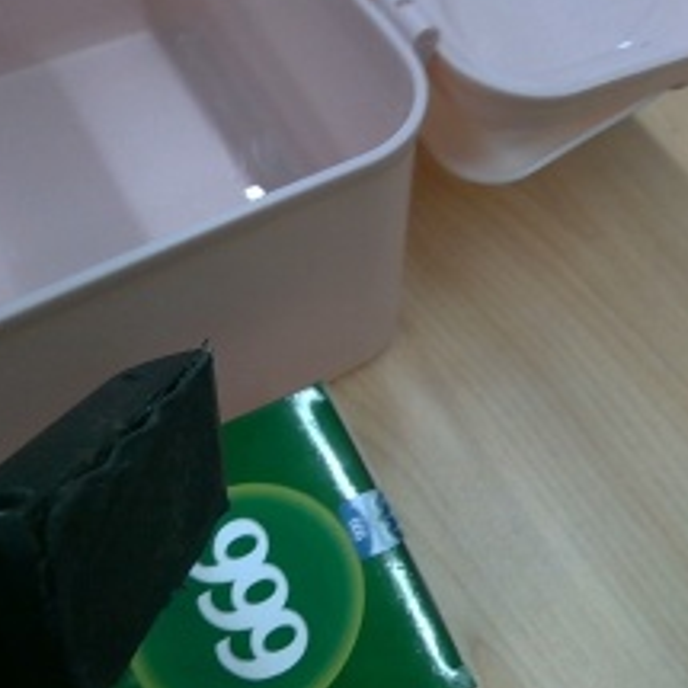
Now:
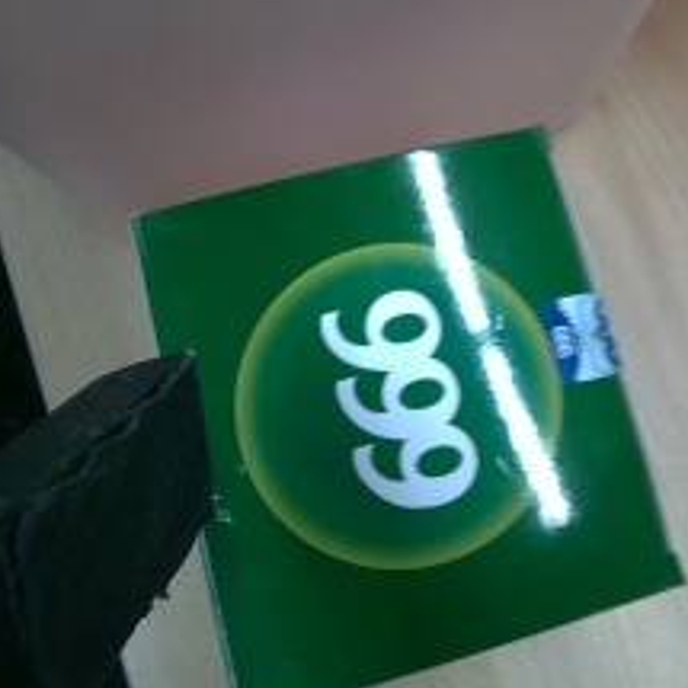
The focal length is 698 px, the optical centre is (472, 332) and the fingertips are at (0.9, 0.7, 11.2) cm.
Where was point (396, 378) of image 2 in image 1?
[240, 584]
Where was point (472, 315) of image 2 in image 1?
[289, 524]
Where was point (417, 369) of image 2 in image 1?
[254, 574]
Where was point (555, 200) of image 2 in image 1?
[340, 432]
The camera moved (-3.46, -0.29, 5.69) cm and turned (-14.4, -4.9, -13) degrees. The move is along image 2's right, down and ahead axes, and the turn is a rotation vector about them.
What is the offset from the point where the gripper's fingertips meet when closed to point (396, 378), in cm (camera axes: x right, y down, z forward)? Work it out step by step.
Same point in image 1: (240, 584)
Lens distortion: small
Without the rotation = (240, 584) rotated by (14.4, 4.9, 13) degrees = (286, 349)
Parallax in x = 286 - 396 = -110 px
Pixels from centre = 286 - 472 = -186 px
Depth = (focal length * move right - pixels from centre * move ahead) / parallax = (698 * (-3.46) - (-186) * 5.69) / (-110) = (-2415.08 - (-1058.34)) / (-110) = -1356.74 / (-110) = 12.3 cm
Right of the camera = (x - centre x) * depth / focal length = (396 - 472) * 12.3 / 698 = -1.3 cm
Down from the camera = (y - centre y) * depth / focal length = (378 - 332) * 12.3 / 698 = 0.8 cm
From the fingertips = (right, down, depth) - fingertips = (-1.3, 0.8, 12.3) - (0.9, 0.7, 11.2) = (-2.2, 0.1, 1.1) cm
Between the fingers? maybe
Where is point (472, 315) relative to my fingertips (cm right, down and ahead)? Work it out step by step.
Same point in image 1: (289, 524)
Lens distortion: small
Without the rotation = (289, 524) rotated by (14.4, 4.9, 13) degrees = (339, 307)
Parallax in x = 339 - 472 = -133 px
Pixels from centre = 339 - 472 = -133 px
Depth = (focal length * move right - pixels from centre * move ahead) / parallax = (698 * (-3.46) - (-133) * 5.69) / (-133) = (-2415.08 - (-756.77)) / (-133) = -1658.31 / (-133) = 12.5 cm
Right of the camera = (x - centre x) * depth / focal length = (472 - 472) * 12.5 / 698 = 0.0 cm
Down from the camera = (y - centre y) * depth / focal length = (315 - 332) * 12.5 / 698 = -0.3 cm
From the fingertips = (right, down, depth) - fingertips = (0.0, -0.3, 12.5) - (0.9, 0.7, 11.2) = (-0.9, -1.0, 1.3) cm
Between the fingers? no
